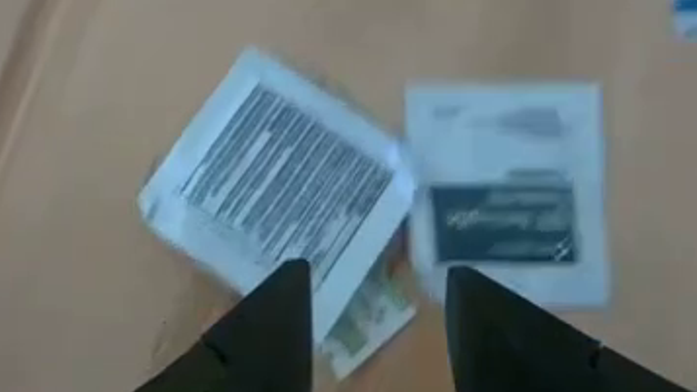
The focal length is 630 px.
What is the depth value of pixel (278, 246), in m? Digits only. 0.152
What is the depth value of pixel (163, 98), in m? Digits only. 0.155
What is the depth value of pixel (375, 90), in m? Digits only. 0.160
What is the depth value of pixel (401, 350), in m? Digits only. 0.153
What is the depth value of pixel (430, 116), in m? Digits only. 0.160
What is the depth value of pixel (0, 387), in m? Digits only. 0.144
